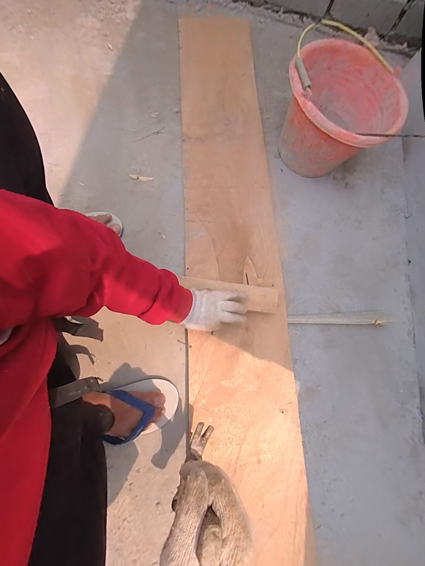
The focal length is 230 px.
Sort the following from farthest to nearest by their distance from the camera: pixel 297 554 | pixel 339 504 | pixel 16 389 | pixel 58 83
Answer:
pixel 58 83 → pixel 339 504 → pixel 297 554 → pixel 16 389

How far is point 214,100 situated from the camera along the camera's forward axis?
65.8 cm

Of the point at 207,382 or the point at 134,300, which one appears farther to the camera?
the point at 207,382

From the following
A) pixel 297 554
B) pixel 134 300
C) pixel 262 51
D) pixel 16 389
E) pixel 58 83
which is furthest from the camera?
pixel 262 51

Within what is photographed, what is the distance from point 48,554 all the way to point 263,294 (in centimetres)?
49.3

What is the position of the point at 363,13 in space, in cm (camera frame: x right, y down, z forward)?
(51.7, -92.4, 77.1)

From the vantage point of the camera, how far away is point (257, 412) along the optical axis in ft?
1.59

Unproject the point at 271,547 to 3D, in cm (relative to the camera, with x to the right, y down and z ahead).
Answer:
(11.2, 50.3, 42.8)

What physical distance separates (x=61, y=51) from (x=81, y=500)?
112.0 centimetres

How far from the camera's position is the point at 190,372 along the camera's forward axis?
1.638 ft

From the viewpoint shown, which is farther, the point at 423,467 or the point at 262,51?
the point at 262,51

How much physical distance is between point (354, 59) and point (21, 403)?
890 millimetres

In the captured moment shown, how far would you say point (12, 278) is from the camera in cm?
16.9

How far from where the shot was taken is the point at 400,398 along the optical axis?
54.1 centimetres

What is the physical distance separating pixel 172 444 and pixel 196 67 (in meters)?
1.01

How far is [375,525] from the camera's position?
1.556 ft

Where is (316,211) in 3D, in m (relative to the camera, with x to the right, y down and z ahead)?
(0.299, -0.207, 0.646)

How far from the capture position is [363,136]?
479 millimetres

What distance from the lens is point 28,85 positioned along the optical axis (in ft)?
2.14

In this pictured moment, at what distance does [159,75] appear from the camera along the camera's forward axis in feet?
2.21

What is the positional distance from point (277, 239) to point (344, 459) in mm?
528

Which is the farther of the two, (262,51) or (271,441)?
(262,51)

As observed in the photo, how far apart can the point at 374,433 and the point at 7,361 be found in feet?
2.26
